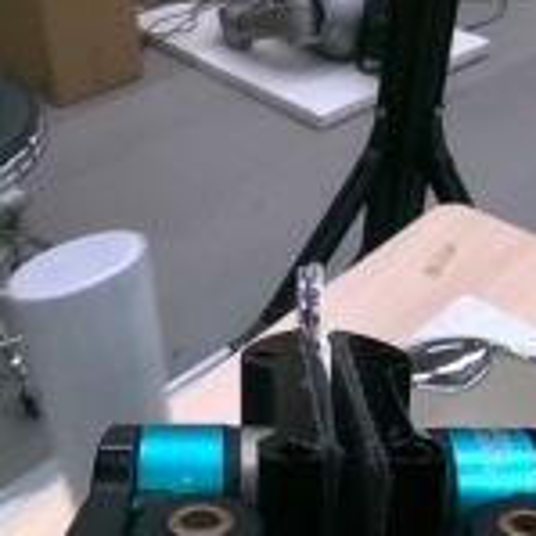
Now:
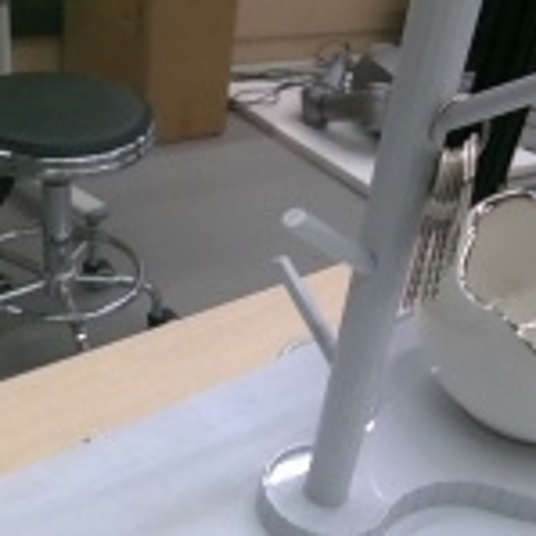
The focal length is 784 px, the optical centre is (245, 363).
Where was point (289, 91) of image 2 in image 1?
[206, 13]
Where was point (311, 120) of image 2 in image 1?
[233, 43]
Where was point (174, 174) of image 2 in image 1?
[96, 135]
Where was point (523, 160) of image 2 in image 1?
[465, 44]
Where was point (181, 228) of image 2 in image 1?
[112, 199]
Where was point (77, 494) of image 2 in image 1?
out of view
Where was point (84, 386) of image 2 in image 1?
out of view
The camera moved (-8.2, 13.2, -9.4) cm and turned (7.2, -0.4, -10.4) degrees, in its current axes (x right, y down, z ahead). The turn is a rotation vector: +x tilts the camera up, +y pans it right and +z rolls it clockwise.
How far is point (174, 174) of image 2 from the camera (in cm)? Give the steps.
Same point in image 1: (96, 135)
Lens distortion: small
Corrected for the turn = (96, 135) rotated by (-7.2, 0.4, 10.4) degrees = (139, 217)
Disparity in y = 217 - 174 = 43 px
Pixels from centre = 217 - 363 = -146 px
Depth = (focal length × move down - pixels from centre × move ahead) / disparity = (784 × 13.2 - (-146) × (-9.4)) / 43 = (10348.8 - 1372.4) / 43 = 8976.4 / 43 = 208.8 cm
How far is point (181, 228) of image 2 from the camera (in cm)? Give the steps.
Same point in image 1: (112, 199)
Lens distortion: small
Corrected for the turn = (112, 199) rotated by (-7.2, 0.4, 10.4) degrees = (142, 279)
Disparity in y = 279 - 228 = 51 px
Pixels from centre = 279 - 363 = -84 px
Depth = (focal length × move down - pixels from centre × move ahead) / disparity = (784 × 13.2 - (-84) × (-9.4)) / 51 = (10348.8 - 789.6) / 51 = 9559.2 / 51 = 187.4 cm
